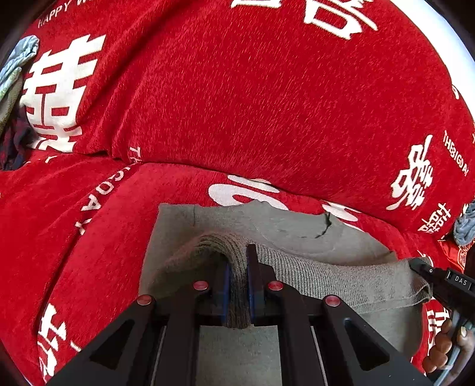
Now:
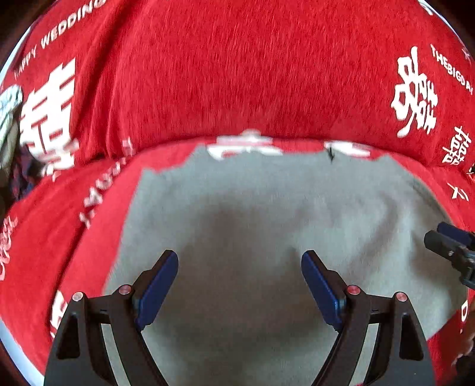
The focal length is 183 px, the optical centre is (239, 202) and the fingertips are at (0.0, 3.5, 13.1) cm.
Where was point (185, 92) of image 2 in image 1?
[217, 126]
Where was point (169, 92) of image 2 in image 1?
[202, 119]
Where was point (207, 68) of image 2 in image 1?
[249, 112]
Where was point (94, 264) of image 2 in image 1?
[91, 280]
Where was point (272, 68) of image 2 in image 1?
[308, 134]
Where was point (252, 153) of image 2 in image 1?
[263, 202]
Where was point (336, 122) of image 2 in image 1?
[340, 191]
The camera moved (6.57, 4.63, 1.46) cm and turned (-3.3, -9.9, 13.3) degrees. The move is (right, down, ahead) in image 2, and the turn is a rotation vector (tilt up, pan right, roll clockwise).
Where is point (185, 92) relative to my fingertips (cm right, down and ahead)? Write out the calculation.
In image 1: (217, 126)
Lens distortion: too large to triangulate
Depth by eye ≈ 22.9 cm
Right of the camera ≈ -8.1 cm
Down from the camera ≈ -16.4 cm
Offset = (right, down, depth) − fingertips = (-8.1, -16.4, 22.9) − (0.0, 3.5, 13.1) = (-8.1, -19.9, 9.8) cm
Between the fingers? no
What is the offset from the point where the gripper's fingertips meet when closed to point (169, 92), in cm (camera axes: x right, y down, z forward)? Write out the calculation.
In image 1: (202, 119)
Lens distortion: too large to triangulate
Depth by eye ≈ 22.7 cm
Right of the camera ≈ -10.6 cm
Down from the camera ≈ -16.9 cm
Offset = (right, down, depth) − fingertips = (-10.6, -16.9, 22.7) − (0.0, 3.5, 13.1) = (-10.6, -20.4, 9.6) cm
Between the fingers? no
